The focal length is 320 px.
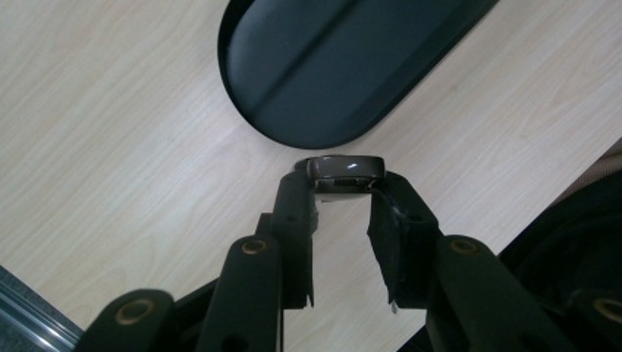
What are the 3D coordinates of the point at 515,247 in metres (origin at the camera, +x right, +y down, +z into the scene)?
(0.236, 0.082, 0.365)

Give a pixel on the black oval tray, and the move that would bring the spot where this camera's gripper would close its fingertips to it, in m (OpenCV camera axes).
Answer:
(330, 66), offset (0.008, -0.104, 0.167)

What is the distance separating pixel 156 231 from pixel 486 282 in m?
0.291

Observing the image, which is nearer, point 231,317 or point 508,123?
point 231,317

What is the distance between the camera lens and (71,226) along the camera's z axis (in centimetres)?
28.6

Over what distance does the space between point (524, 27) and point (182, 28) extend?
305 mm

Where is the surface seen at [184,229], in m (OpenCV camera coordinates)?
(-0.117, 0.049, 0.292)

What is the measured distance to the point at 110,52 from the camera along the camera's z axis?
10.67 inches

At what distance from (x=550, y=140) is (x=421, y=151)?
12.6 cm

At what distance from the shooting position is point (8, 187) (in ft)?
0.916

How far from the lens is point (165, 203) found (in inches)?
11.36

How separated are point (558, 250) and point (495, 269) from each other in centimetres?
38.2

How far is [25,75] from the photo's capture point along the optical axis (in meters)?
0.270

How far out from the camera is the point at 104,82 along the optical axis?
0.898 feet

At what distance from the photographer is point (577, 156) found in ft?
0.998

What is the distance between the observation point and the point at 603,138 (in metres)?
0.304

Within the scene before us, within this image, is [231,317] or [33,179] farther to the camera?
[33,179]
